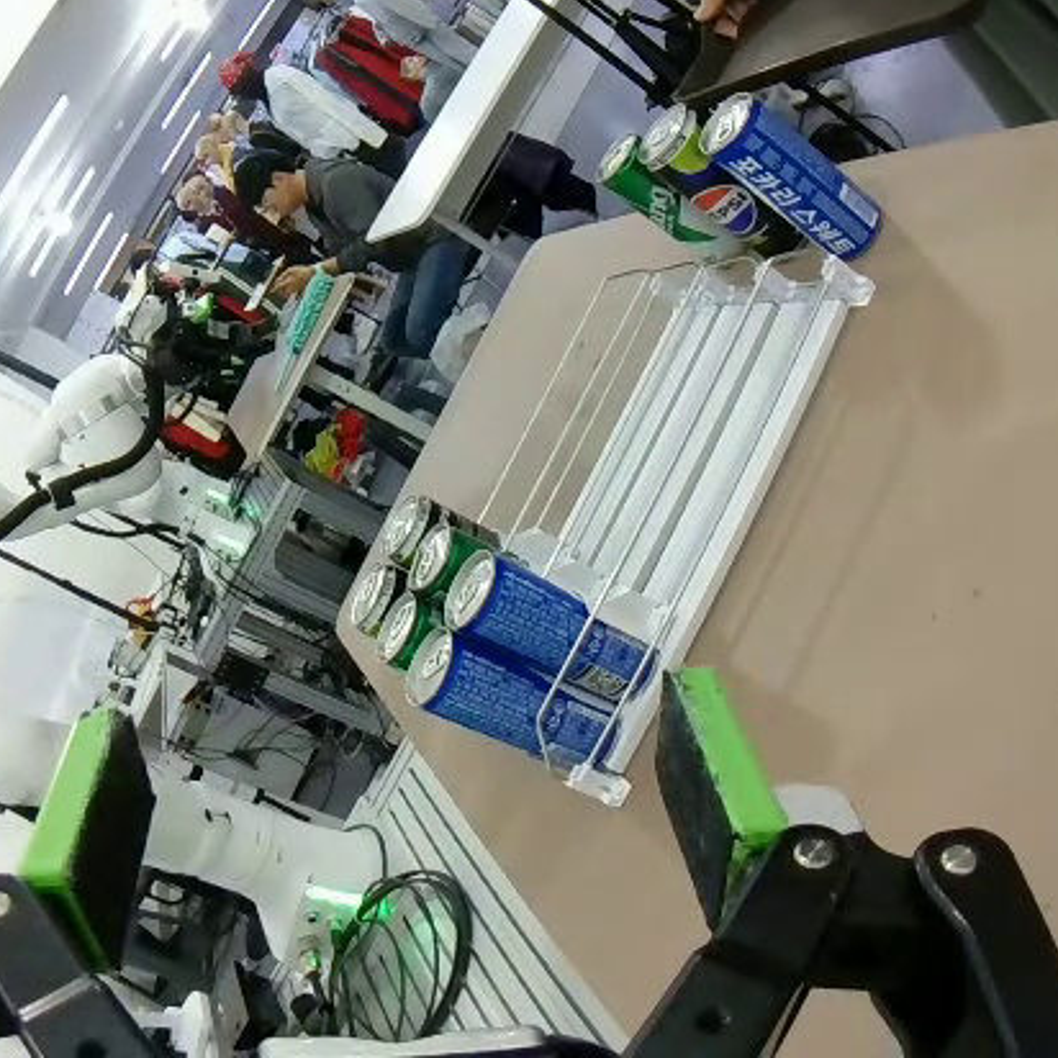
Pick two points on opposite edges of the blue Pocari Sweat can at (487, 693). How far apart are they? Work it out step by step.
True size: about 13.7 cm
Endpoints: (413, 658), (607, 751)
Size in pixels = sqrt((607 - 413)^2 + (751 - 658)^2) = 215 px
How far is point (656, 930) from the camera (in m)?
0.47
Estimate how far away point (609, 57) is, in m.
1.69
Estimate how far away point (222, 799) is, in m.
1.00
